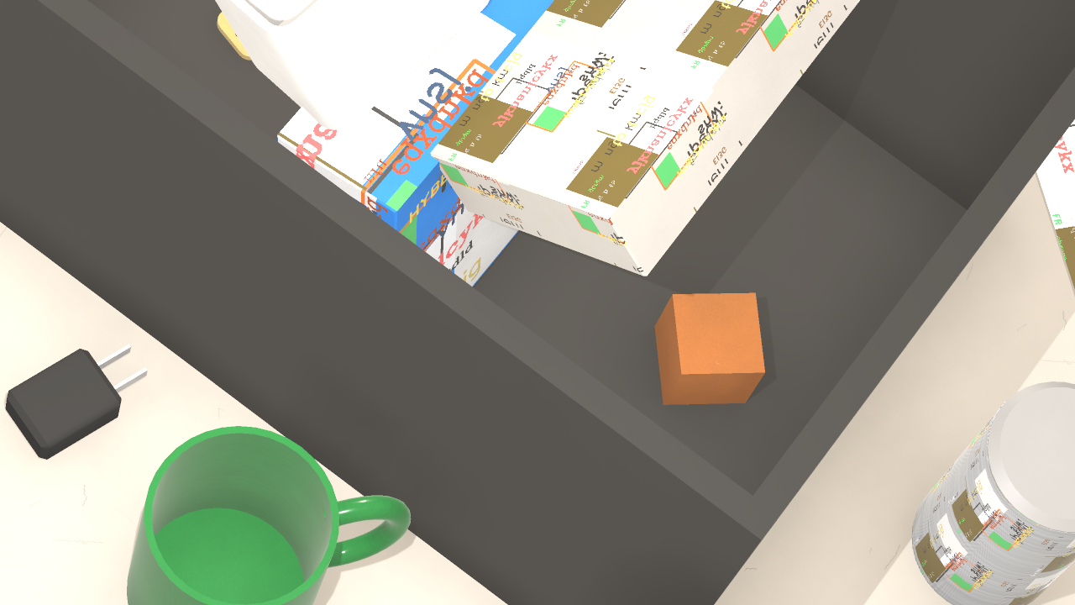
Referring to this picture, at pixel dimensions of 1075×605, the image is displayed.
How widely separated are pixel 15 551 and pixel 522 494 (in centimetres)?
22.7

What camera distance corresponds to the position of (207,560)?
4.890ft

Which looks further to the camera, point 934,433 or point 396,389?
point 934,433

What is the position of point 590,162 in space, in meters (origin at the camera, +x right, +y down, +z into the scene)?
(0.021, -0.054, 1.366)

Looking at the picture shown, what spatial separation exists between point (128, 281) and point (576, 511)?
0.23 m

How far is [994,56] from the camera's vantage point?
1.51 meters

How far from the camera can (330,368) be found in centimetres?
143.4

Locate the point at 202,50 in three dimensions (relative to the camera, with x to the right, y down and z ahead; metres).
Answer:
(-0.150, -0.113, 1.582)

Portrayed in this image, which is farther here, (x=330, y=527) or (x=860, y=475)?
(x=860, y=475)

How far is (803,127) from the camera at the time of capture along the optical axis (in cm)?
162.2

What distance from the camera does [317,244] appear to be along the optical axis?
4.427 feet

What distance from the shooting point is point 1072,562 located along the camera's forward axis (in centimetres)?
150.0

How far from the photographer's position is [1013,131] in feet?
5.08

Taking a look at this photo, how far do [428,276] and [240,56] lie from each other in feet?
0.97

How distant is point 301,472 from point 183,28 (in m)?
0.25

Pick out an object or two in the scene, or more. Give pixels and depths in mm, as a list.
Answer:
- mug (249, 524): 1500 mm
- charger (67, 401): 1491 mm

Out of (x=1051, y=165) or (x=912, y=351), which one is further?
(x=1051, y=165)

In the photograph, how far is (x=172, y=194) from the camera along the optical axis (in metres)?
1.40
